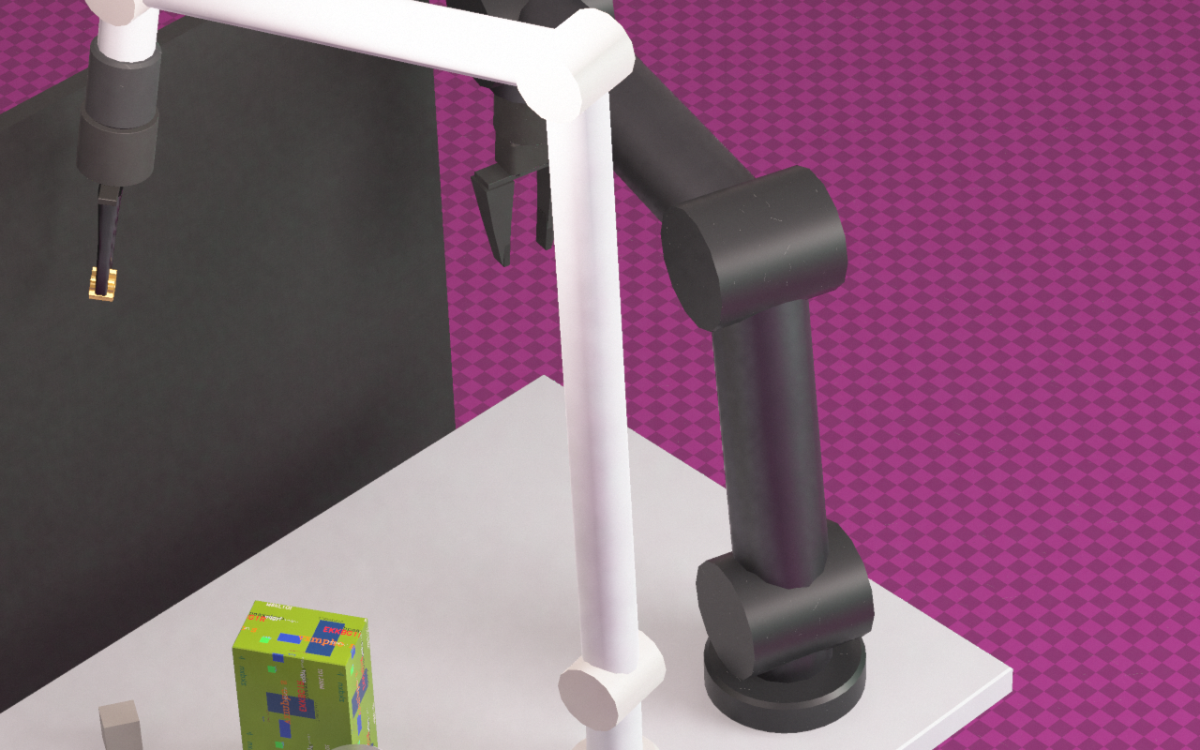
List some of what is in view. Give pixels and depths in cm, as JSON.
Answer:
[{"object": "block", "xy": [120, 727], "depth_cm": 377.5}]

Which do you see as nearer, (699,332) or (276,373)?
(276,373)

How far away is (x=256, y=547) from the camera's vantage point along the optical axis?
4.23 metres

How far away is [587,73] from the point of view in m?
3.26

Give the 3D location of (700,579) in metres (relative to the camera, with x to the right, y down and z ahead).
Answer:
(0.085, 0.173, 3.789)

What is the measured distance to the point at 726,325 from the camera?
11.788 feet

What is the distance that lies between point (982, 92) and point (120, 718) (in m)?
2.43

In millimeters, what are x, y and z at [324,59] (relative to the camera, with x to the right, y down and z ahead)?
(-245, -281, 3988)

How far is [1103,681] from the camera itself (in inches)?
198.21

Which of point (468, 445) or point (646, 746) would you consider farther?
point (468, 445)

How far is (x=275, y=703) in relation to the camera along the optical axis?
368.3cm

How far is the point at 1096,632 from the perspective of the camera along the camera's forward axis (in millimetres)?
5098

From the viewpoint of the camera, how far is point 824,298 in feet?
18.36

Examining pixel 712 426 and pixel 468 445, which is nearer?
pixel 468 445

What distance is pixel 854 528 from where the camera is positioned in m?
5.25

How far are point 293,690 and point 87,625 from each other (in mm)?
487

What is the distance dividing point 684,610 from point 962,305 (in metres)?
1.73

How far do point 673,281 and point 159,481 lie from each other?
2.189 feet
